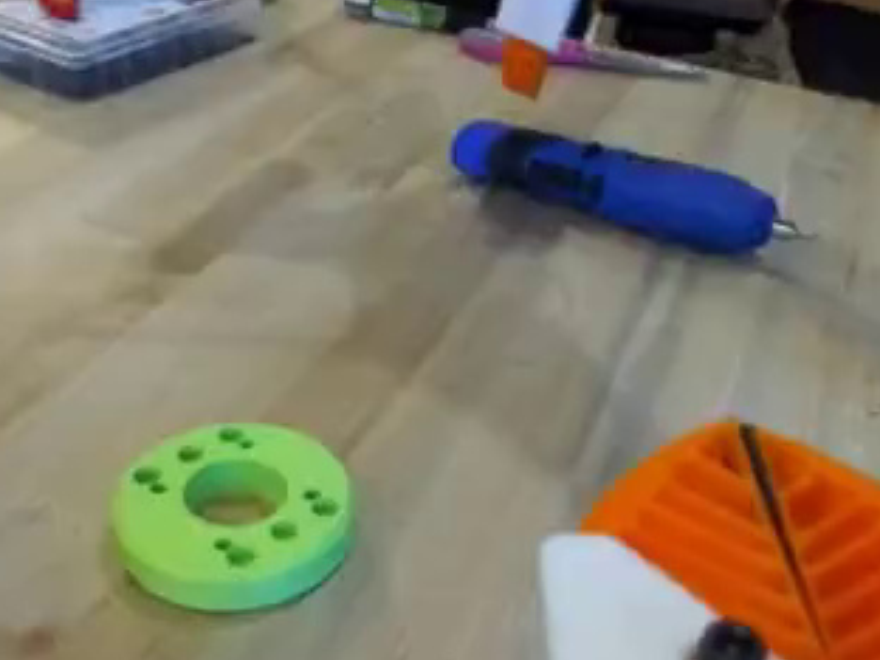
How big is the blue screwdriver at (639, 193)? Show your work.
Real size: about 22.5 cm
Edge pixels: (452, 147), (796, 233)
Size in the image = sqrt((796 - 452)^2 + (233 - 147)^2) = 355 px
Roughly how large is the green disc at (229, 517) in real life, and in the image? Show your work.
Real size: about 8.4 cm
Edge pixels: (114, 517), (351, 517)
Size in the image = 351 - 114 = 237 px
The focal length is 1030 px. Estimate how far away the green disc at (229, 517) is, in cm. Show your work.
Distance from the camera = focal length * real size / size in the image = 1030 * 8.4 / 237 = 36.5 cm
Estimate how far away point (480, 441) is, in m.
0.46
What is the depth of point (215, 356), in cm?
48.7
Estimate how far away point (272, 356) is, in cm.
49.1
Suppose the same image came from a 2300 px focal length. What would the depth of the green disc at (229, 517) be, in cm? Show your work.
Distance from the camera = focal length * real size / size in the image = 2300 * 8.4 / 237 = 81.5 cm
